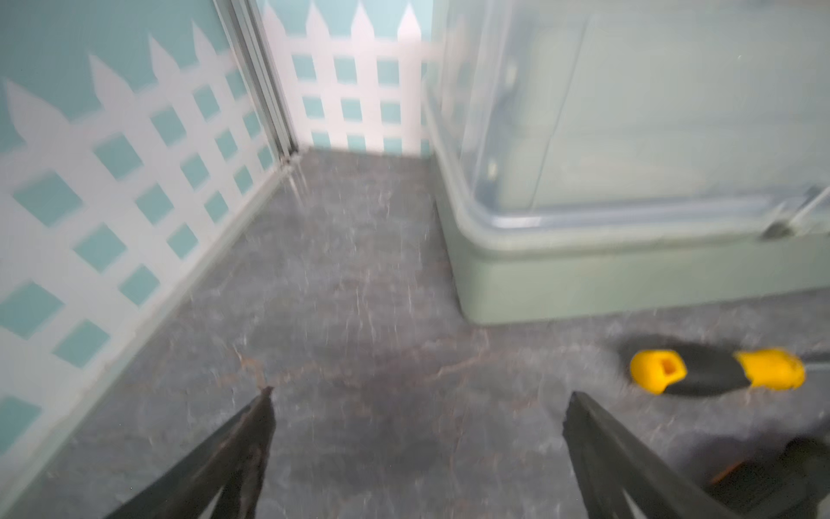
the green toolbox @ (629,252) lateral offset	right 113 millimetres
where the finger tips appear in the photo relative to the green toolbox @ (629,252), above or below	below
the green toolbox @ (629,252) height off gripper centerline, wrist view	up 17 millimetres
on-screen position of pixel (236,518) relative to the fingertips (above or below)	below
